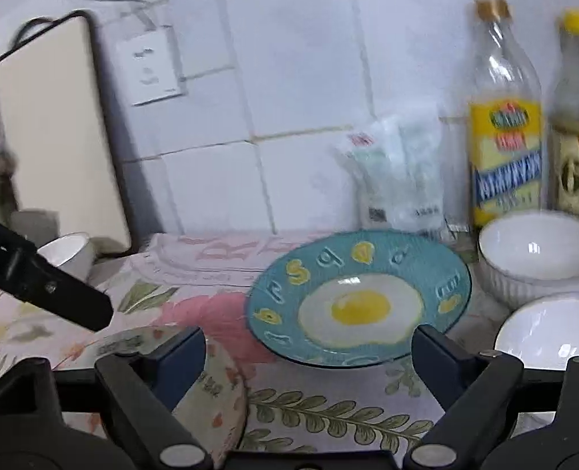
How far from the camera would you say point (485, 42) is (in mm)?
351

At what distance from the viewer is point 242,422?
0.829ft

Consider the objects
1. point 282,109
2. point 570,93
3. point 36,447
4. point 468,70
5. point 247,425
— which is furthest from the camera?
point 282,109

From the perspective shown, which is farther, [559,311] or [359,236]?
[359,236]

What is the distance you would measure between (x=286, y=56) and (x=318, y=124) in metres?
0.088

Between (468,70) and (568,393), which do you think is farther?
(468,70)

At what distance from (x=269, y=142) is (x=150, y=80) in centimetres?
18.1

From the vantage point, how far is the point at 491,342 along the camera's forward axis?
308mm

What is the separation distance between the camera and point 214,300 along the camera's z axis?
1.483ft

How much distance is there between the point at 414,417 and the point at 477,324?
0.111m

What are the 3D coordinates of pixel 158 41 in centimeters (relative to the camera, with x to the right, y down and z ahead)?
(-16.6, -24.2, 48.1)

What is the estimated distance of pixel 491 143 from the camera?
368 mm

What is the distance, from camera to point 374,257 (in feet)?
1.433

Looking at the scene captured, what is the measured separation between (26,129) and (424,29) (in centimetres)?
60.4

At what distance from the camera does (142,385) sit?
7.9 cm

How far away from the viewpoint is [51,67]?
0.526m

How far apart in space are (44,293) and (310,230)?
0.432 meters

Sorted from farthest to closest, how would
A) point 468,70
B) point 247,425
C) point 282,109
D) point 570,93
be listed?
point 282,109
point 468,70
point 570,93
point 247,425

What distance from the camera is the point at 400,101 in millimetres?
438

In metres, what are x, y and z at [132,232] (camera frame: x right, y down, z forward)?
(-0.226, -0.004, 0.585)

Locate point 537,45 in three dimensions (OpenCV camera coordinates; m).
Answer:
(0.254, -0.197, 0.355)

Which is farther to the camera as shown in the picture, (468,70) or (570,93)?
(468,70)

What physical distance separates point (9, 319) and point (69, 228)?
0.182m
